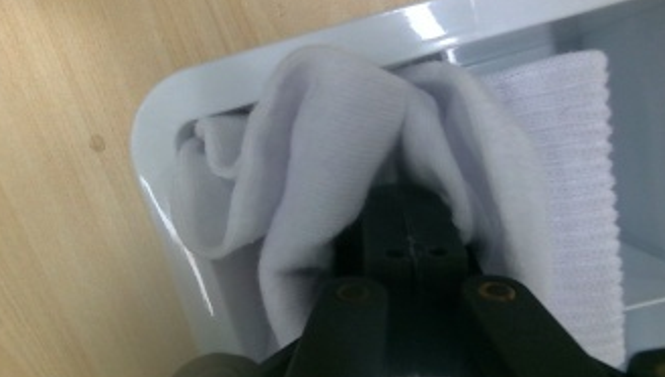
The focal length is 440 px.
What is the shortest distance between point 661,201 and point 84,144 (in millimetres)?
198

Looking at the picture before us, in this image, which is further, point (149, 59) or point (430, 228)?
point (149, 59)

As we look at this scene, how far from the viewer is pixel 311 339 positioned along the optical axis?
6.1 centimetres

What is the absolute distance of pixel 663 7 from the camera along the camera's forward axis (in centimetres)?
10.7

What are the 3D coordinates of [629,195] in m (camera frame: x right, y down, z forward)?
(0.101, 0.002, 0.143)

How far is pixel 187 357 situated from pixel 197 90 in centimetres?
14.1

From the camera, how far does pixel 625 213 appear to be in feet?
0.481

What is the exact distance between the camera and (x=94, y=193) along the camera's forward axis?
0.568 feet

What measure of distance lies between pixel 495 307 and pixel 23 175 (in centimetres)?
18.0

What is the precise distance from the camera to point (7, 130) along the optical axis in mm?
171

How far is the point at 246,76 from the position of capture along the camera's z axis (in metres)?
0.081

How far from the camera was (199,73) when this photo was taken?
8.1 cm

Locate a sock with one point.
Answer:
(335, 144)

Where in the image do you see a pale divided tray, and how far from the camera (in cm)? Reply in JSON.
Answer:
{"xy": [157, 126], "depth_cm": 8.4}

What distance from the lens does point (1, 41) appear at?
164 millimetres

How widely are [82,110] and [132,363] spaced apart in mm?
105

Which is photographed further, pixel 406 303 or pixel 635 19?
pixel 635 19

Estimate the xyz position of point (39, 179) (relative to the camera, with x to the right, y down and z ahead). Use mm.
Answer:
(-111, -3, 174)

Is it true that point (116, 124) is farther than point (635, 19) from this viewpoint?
Yes
